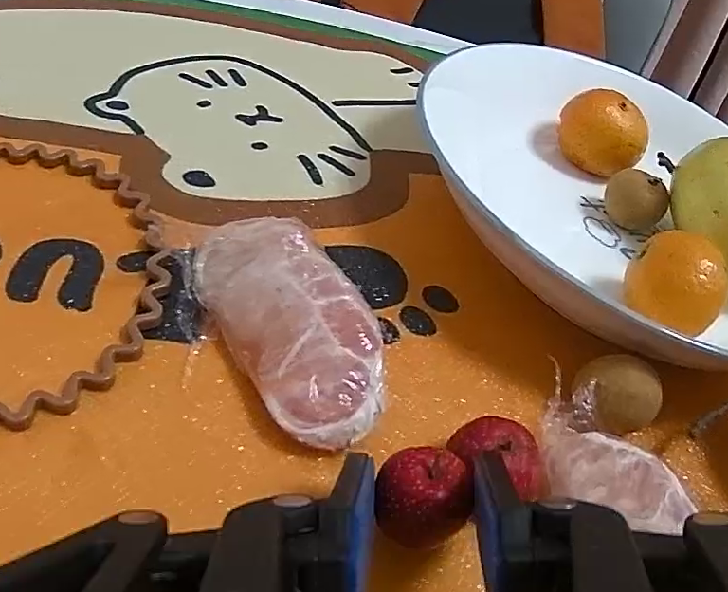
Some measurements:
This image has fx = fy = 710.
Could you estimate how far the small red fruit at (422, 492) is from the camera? 5.6 in
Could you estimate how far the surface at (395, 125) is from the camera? 12.7 in
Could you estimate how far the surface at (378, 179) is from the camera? 11.3 in
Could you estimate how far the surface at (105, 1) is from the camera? 14.1 in
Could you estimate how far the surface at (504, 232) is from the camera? 8.3 in
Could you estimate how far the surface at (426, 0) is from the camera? 23.7 in
